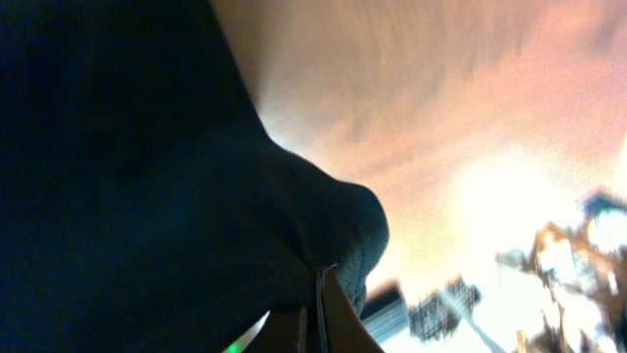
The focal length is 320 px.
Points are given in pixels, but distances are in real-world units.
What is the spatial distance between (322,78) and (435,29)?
0.09m

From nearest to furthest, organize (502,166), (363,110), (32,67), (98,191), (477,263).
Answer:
(32,67) < (98,191) < (363,110) < (502,166) < (477,263)

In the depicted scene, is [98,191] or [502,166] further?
[502,166]

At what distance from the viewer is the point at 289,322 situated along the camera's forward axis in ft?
0.21

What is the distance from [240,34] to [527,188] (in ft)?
1.18

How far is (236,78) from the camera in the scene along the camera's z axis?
194 millimetres

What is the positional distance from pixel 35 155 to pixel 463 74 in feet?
0.96

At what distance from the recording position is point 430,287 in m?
0.40

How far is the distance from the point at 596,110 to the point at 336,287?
1.371ft

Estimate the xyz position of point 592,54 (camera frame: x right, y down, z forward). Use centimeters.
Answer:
(26.5, -11.5, 30.4)

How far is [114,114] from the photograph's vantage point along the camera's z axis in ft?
0.58

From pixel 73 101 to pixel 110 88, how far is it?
0.02 m

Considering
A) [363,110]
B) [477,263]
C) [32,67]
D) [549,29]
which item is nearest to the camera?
[32,67]

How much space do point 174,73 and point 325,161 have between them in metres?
0.12

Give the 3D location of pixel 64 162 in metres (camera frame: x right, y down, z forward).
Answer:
(-0.137, -0.008, 0.173)

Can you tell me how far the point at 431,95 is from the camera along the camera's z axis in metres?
0.26

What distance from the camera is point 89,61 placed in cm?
16.3

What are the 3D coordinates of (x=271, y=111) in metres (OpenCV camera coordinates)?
(-0.028, -0.043, 0.213)

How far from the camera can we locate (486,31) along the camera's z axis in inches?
9.68

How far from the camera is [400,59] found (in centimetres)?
23.0

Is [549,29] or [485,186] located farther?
[485,186]

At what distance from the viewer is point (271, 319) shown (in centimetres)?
6.4

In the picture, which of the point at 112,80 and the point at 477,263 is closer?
the point at 112,80
